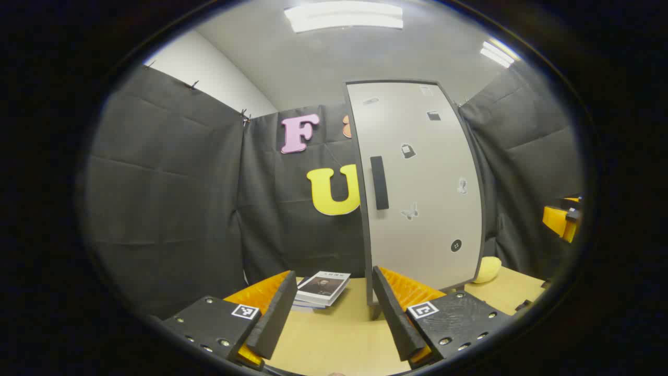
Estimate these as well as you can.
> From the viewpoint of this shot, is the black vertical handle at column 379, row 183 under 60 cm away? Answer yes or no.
Yes
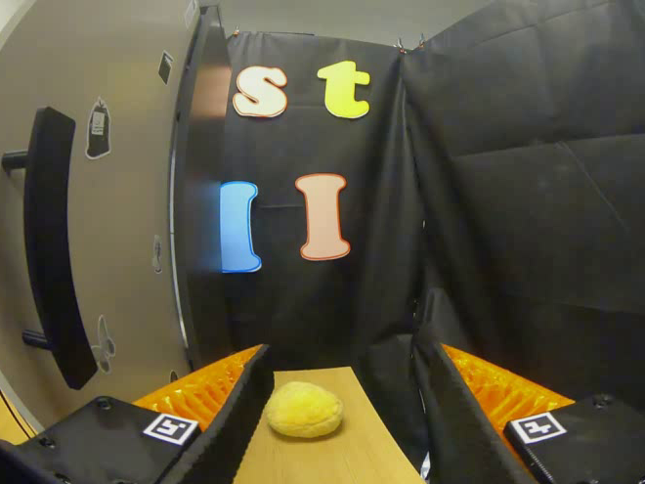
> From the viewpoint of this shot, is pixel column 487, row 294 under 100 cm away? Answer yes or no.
Yes
